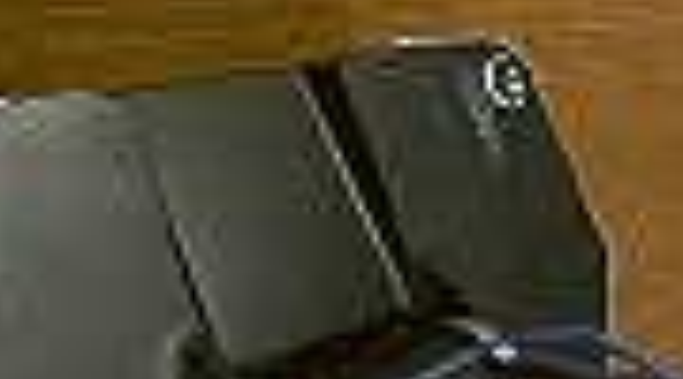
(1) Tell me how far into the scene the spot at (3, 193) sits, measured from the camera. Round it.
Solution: about 18 in
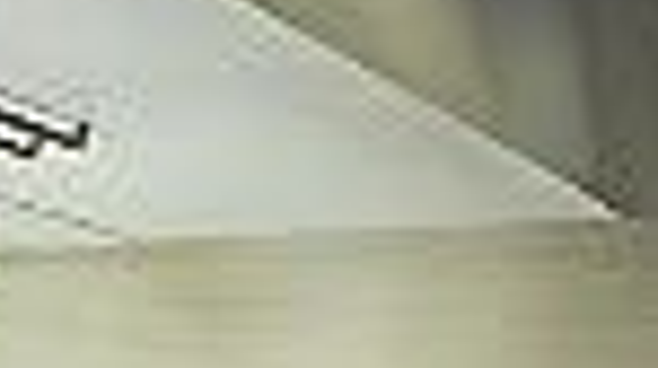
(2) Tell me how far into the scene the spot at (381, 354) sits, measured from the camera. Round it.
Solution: about 47 in
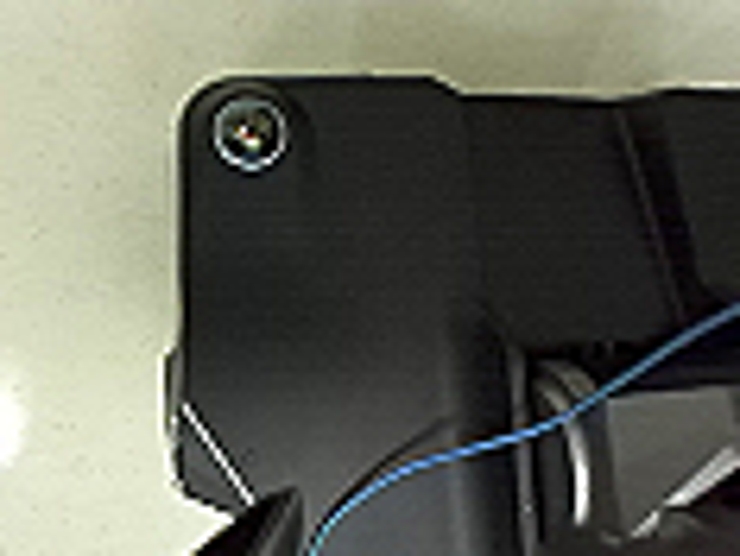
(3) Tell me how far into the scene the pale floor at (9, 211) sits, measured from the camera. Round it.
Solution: about 27 in
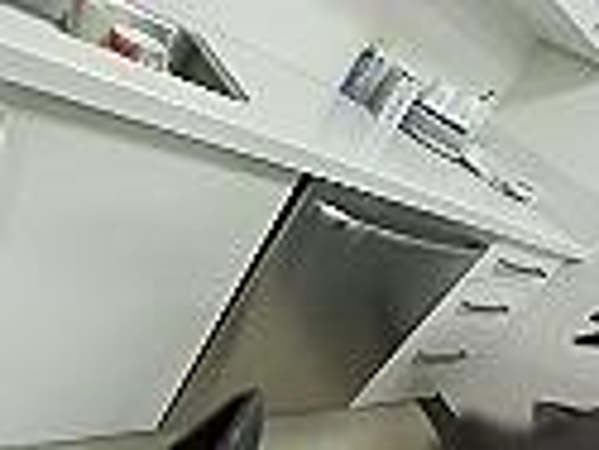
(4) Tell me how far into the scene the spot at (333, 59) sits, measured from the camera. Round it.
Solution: about 52 in
